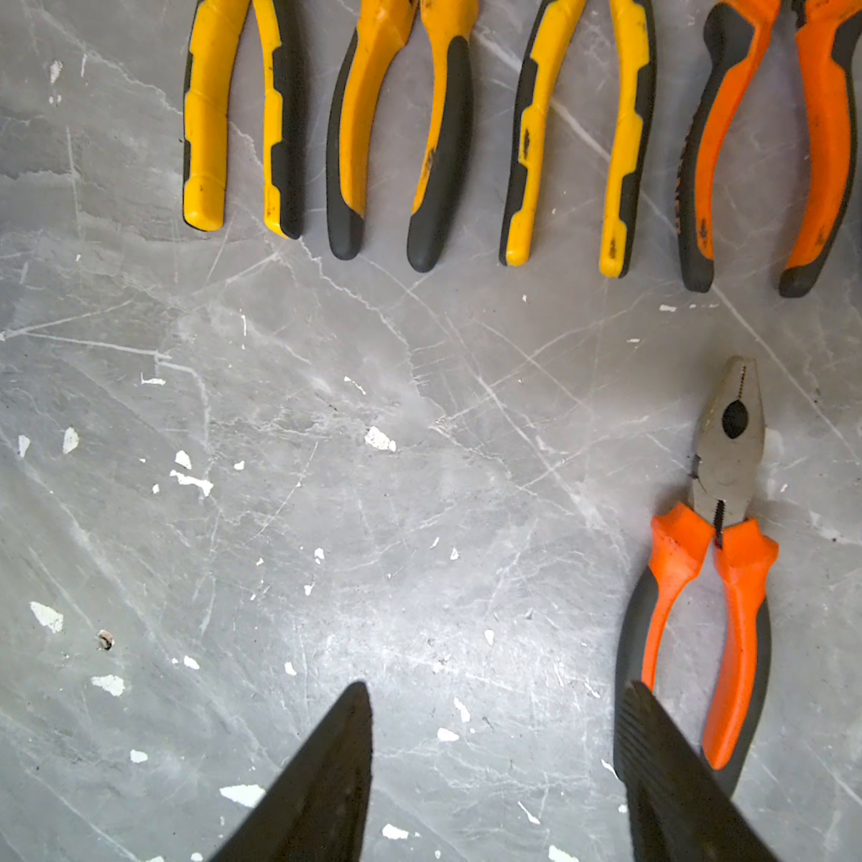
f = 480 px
A scanner reads this picture one horizontal line at a time, beginning with the bottom line. Which of the orange-handled pliers seen at (698, 525) or the yellow-handled pliers seen at (215, 73) does it reach first?
the orange-handled pliers
After releasing the yellow-handled pliers seen at (215, 73), which way in the camera image should the wrist move to get to the orange-handled pliers seen at (698, 525), right or left?
right
If the gripper pushed the yellow-handled pliers seen at (215, 73) sideways away from itself, which way would the yellow-handled pliers seen at (215, 73) slide, left or right, from the camera's view?
left
With 12 o'clock as straight ahead, which is closer to the direction of the orange-handled pliers seen at (698, 525) for a viewer in front of the camera looking back at it: 3 o'clock or 9 o'clock?
9 o'clock
With y measured upward from the image's bottom edge, is the y of the yellow-handled pliers seen at (215, 73) greater than the y of the orange-handled pliers seen at (698, 525)?
yes
